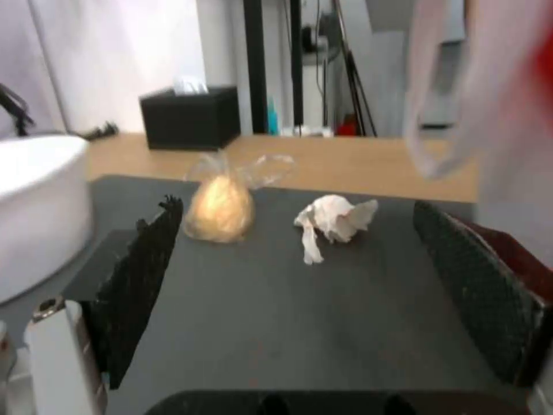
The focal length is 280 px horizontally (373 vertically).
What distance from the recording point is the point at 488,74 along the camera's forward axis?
4.02 inches

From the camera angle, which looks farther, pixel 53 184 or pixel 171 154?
pixel 171 154

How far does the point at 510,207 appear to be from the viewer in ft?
0.509

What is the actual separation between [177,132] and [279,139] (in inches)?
9.41

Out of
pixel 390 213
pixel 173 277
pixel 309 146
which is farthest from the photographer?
pixel 309 146

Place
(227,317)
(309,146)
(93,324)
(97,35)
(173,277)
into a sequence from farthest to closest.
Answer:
(97,35) > (309,146) > (173,277) > (227,317) > (93,324)

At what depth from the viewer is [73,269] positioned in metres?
0.334

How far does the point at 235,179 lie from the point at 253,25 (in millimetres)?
537

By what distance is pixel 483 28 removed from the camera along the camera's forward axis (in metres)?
0.100

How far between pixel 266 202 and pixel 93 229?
25.1 centimetres

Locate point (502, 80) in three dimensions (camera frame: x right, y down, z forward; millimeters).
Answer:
(83, -35, 101)

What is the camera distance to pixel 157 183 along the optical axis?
513 millimetres

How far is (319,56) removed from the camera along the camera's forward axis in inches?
67.04

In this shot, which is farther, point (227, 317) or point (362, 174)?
point (362, 174)

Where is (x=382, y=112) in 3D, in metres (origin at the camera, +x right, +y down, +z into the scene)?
(0.953, -0.639, 2.503)

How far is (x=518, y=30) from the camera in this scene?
92 mm

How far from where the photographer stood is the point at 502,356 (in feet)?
0.258

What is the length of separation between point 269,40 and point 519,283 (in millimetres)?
1046

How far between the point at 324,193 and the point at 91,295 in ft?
1.234

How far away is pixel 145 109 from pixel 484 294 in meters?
0.705

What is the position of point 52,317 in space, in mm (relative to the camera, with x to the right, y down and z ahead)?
(-51, 19, 64)

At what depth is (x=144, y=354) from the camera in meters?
0.237

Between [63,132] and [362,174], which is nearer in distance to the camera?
[362,174]
